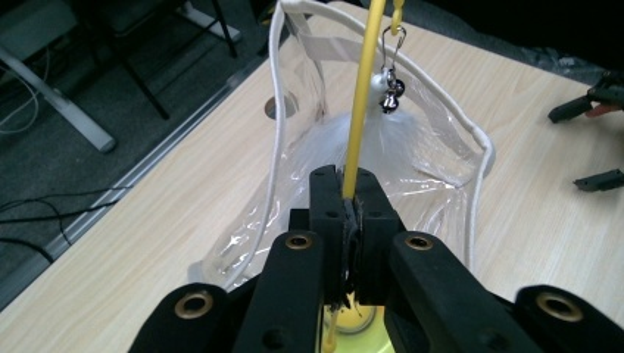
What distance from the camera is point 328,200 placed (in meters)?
0.091

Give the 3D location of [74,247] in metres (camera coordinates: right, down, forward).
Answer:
(-0.298, 0.089, 0.396)

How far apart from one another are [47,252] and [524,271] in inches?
53.45

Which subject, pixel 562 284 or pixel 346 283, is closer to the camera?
pixel 346 283

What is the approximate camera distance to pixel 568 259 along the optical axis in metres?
0.328

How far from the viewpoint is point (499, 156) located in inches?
15.49

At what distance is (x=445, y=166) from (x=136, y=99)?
1438 millimetres

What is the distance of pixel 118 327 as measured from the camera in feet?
1.133

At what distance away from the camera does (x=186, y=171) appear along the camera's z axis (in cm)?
43.3

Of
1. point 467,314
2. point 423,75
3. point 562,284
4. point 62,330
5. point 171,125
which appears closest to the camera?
point 467,314

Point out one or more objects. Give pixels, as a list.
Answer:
- thin yellow wand (364,96)
- small bell (390,91)

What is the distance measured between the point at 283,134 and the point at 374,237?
0.463 feet

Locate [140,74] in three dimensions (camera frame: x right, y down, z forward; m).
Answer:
(-0.807, -0.483, 1.494)

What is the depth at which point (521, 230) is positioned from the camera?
1.139 feet

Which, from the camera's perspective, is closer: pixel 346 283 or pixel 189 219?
pixel 346 283

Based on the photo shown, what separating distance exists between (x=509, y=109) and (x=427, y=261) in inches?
17.53

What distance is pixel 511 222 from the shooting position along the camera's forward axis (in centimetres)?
35.2

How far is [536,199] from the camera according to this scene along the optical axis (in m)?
0.362
